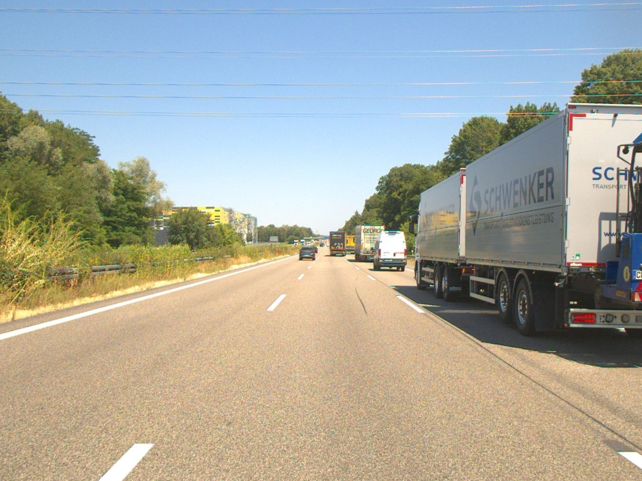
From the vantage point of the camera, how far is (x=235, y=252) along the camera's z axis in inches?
2307

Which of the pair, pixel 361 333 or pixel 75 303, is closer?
pixel 361 333

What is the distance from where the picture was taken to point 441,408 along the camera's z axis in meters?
6.82

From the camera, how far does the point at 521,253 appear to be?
12952 mm

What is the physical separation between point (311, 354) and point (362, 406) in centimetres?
368

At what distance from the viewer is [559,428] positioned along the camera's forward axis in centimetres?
618

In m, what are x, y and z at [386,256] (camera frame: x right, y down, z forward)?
(4.41, 1.02, 47.59)

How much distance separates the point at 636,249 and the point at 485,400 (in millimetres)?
3699

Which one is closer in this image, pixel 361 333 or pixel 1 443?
pixel 1 443

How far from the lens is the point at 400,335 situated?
1264cm

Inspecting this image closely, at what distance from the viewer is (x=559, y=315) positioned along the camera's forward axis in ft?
36.7

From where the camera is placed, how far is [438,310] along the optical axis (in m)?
17.8

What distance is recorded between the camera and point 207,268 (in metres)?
41.6

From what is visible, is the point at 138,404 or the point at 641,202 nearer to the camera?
the point at 138,404

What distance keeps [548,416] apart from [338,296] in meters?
16.3

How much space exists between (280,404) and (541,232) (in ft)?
20.9

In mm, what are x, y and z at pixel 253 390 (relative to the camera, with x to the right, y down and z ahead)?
(-727, 1544, 7686)

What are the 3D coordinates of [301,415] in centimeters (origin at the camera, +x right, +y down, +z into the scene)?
(-17, 152, 649)

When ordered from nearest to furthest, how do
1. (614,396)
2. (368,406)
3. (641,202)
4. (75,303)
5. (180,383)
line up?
(368,406), (614,396), (180,383), (641,202), (75,303)

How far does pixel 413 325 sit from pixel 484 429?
26.4 ft

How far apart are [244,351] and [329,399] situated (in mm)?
3476

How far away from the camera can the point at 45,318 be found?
1482cm

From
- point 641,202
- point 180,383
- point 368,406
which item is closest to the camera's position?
point 368,406
